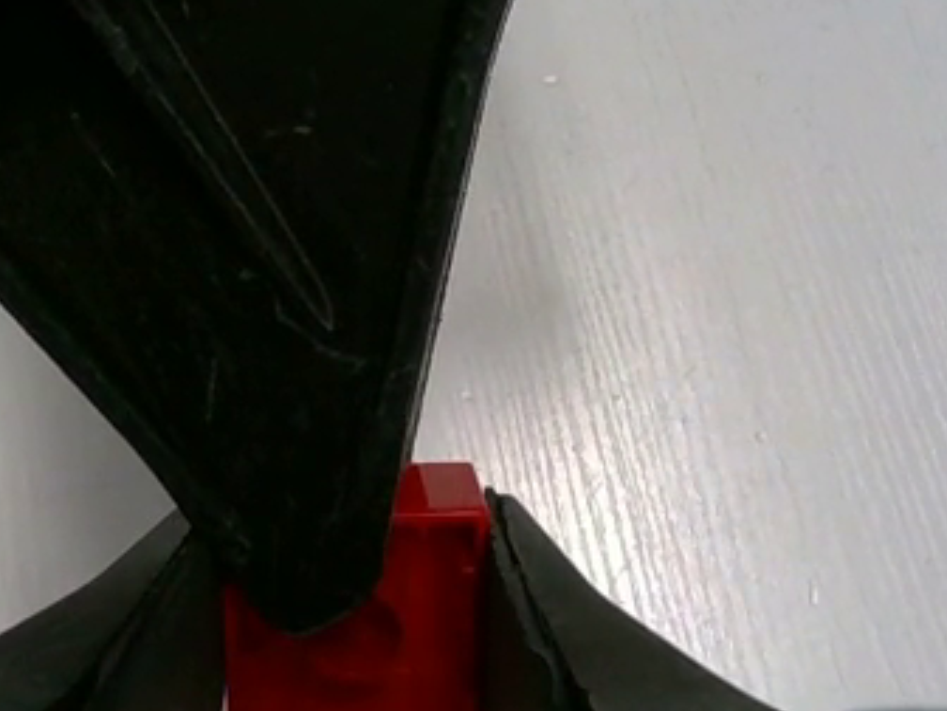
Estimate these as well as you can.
What is the distance between the camera and the red lego brick in inches? 5.3
